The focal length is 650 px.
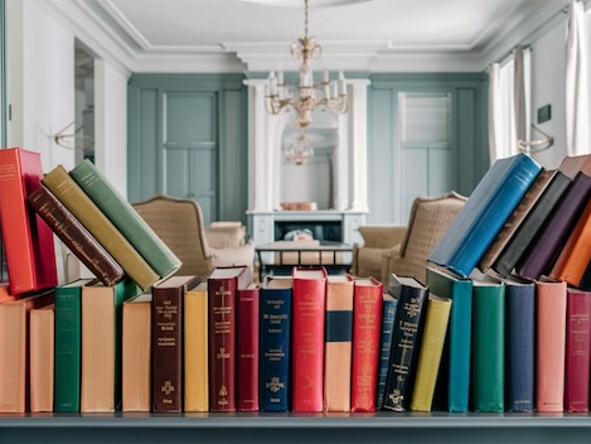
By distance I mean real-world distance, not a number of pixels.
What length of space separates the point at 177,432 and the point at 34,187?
1.69 ft

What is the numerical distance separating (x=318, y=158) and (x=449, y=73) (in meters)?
1.86

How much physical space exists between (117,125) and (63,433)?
21.6 feet

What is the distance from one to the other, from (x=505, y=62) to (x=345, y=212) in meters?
2.38

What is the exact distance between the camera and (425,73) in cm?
780

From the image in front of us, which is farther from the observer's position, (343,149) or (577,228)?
(343,149)

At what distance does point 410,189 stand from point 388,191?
26 cm

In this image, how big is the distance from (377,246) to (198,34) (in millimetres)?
3252

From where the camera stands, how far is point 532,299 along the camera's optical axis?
1068 mm

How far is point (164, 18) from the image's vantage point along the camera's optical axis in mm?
6380

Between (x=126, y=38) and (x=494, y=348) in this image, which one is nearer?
(x=494, y=348)

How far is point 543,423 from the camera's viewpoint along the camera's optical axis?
104cm

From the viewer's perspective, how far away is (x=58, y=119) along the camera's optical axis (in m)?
5.56

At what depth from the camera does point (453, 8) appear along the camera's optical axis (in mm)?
5982

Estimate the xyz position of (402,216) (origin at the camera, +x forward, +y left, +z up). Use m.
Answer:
(7.84, -1.29, 0.07)

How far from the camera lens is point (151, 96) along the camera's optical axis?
7901 mm

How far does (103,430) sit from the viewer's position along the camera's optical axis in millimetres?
1164

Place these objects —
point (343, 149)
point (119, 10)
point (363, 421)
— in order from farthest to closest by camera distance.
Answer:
point (343, 149), point (119, 10), point (363, 421)

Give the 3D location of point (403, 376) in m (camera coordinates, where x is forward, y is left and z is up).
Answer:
(1.09, -0.18, -0.26)

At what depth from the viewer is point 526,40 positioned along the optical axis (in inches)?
241

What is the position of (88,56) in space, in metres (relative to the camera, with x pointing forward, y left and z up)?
(7.37, 2.32, 1.86)

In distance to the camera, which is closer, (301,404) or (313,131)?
(301,404)

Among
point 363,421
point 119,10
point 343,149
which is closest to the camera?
point 363,421
